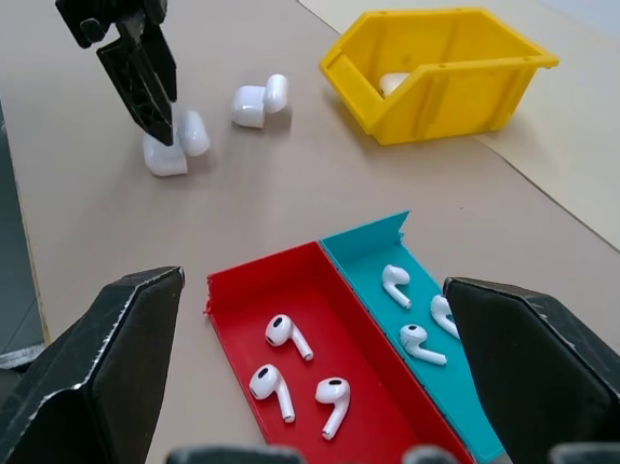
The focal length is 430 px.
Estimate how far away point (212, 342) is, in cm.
24.6
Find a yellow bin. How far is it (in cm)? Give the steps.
Pixel: (467, 97)
Endpoints: (329, 79), (534, 73)
Apparent size = √((534 − 329)² + (79 − 73)²) = 205 px
Actual size ≈ 17.6 cm
Distance from the camera = focal length × actual size ÷ apparent size = 430 × 17.6 ÷ 205 = 36.9 cm
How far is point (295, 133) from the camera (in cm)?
38.7
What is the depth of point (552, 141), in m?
0.405
